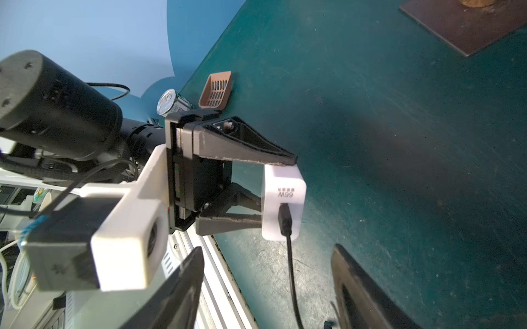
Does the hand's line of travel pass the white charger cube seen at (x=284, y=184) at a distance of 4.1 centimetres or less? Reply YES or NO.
YES.

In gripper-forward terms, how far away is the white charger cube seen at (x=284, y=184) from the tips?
Around 4.3 centimetres to go.

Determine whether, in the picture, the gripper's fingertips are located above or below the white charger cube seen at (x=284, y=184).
In the picture, the gripper's fingertips are below the white charger cube seen at (x=284, y=184).

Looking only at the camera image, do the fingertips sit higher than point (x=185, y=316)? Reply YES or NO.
YES.

